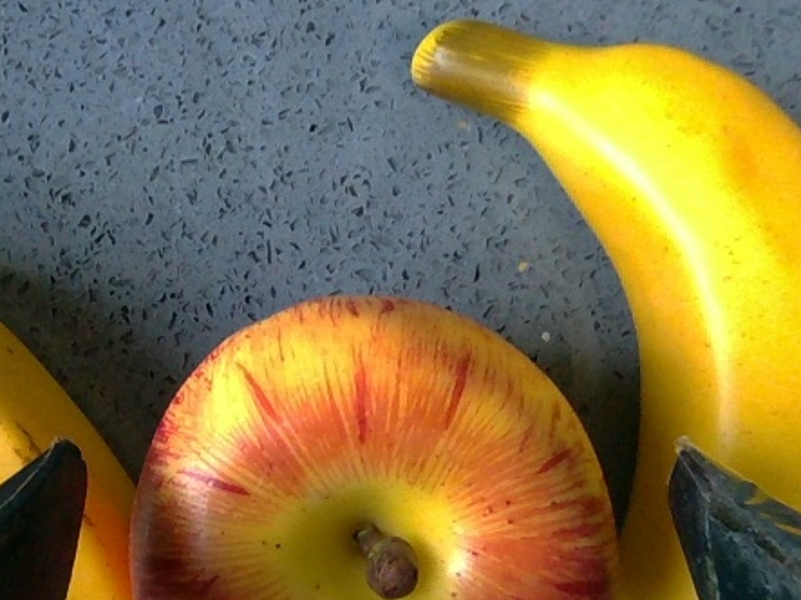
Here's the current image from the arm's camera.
Right now, the basket apple is 11 millimetres from the gripper tips.
